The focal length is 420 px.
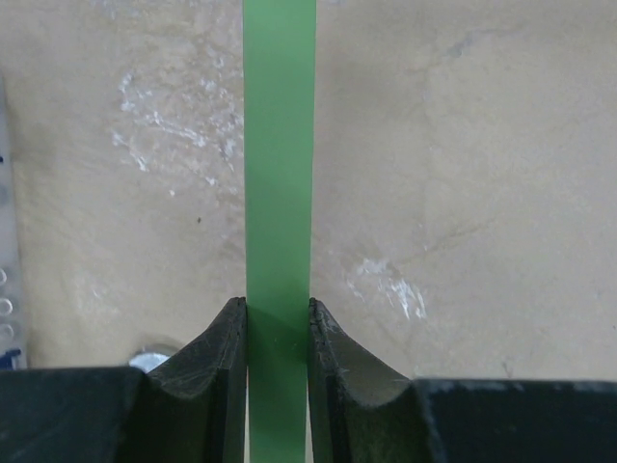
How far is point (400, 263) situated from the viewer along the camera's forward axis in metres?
0.23

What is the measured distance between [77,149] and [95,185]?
21mm

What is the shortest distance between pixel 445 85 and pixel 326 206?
0.291ft

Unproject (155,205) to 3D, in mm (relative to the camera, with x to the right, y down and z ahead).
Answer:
(-81, -13, 217)

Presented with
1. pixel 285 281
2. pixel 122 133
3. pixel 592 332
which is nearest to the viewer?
pixel 285 281

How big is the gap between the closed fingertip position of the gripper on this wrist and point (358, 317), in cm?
8.9

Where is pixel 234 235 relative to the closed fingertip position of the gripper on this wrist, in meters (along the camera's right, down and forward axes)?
(-0.029, -0.026, 0.073)

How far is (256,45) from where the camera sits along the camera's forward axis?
0.11 metres

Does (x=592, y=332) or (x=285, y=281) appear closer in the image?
(x=285, y=281)

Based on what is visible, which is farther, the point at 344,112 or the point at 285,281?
the point at 344,112

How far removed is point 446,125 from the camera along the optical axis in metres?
0.22

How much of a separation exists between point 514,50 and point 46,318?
286 mm

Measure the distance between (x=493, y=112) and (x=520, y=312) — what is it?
108 millimetres

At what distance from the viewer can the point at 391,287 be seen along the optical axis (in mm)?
227

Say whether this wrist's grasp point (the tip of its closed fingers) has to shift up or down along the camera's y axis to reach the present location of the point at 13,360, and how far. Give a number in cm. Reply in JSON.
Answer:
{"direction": "down", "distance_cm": 3.5}

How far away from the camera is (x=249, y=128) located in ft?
0.38

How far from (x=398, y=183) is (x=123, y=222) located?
0.15 metres

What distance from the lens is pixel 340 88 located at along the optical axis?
0.22 m

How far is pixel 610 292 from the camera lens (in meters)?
0.23

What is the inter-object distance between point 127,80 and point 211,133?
0.05m

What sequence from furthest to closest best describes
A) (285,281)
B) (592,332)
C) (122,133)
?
1. (592,332)
2. (122,133)
3. (285,281)

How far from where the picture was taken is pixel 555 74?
226mm

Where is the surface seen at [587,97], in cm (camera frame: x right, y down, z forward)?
(14.6, -7.0, 22.7)

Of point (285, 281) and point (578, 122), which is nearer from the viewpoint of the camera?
point (285, 281)

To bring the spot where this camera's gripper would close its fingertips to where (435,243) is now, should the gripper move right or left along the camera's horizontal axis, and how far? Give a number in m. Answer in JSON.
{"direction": "right", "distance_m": 0.077}

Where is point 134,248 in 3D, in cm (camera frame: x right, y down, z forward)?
(-9.3, 0.9, 21.8)

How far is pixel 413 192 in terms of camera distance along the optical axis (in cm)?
22.5
